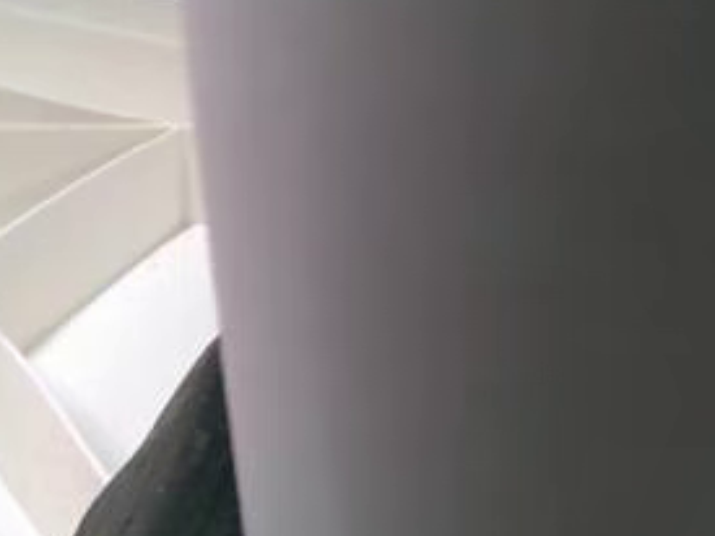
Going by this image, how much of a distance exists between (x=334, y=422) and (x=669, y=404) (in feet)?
0.06

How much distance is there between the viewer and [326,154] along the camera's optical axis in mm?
51

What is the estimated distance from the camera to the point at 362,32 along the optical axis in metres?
0.05

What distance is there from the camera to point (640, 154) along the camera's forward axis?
0.04 meters

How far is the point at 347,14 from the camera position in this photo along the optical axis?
4.8cm

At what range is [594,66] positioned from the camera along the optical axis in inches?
1.71

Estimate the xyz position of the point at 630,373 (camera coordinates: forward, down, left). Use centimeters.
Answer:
(5.0, 0.5, -1.3)

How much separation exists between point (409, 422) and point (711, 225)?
0.73 inches

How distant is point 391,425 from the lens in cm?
5.5

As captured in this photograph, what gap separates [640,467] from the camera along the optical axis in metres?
0.05

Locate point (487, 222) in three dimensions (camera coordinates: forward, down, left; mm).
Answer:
(48, -2, -6)

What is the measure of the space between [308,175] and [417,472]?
0.054 ft

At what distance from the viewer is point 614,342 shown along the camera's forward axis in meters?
0.05

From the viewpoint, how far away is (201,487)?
0.07 m

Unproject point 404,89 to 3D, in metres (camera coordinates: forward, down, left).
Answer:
(0.047, -0.008, -0.002)
